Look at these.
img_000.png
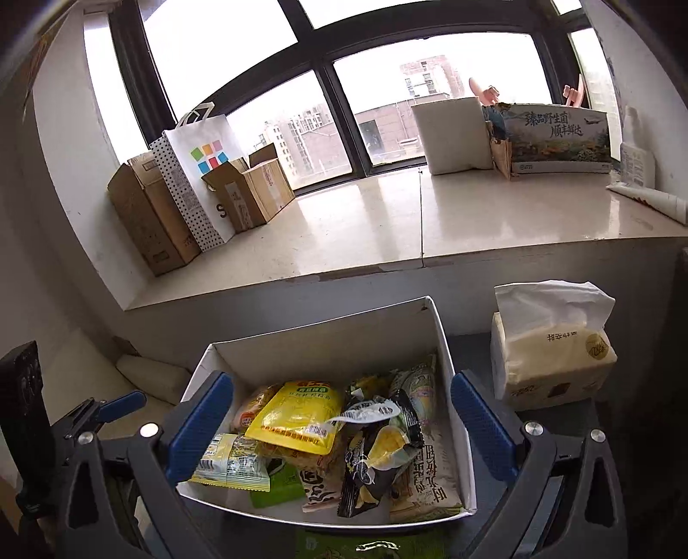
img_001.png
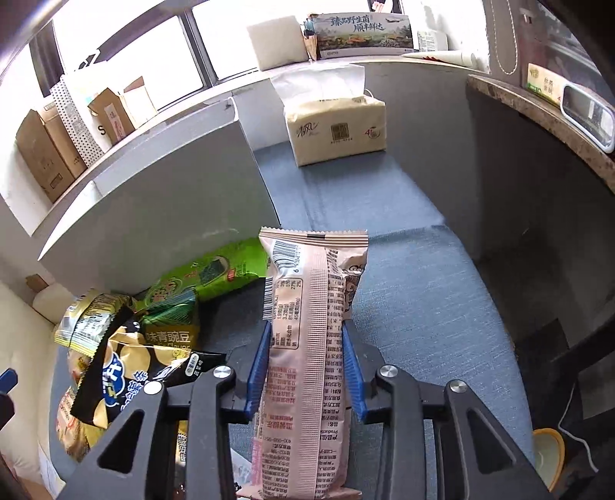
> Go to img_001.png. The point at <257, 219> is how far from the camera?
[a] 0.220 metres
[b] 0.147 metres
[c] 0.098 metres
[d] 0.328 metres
a
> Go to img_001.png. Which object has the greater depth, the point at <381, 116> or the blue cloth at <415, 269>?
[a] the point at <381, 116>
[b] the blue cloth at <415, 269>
a
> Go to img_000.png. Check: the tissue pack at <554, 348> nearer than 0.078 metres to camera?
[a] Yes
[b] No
b
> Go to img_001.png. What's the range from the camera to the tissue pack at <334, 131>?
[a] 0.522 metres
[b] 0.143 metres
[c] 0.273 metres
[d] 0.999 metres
c
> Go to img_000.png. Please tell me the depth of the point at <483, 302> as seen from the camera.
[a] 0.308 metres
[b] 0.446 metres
a
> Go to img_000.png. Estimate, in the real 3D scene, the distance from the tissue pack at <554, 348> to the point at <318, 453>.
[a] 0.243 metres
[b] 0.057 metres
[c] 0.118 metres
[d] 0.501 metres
a
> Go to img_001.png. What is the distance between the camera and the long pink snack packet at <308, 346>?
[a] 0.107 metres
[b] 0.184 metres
a
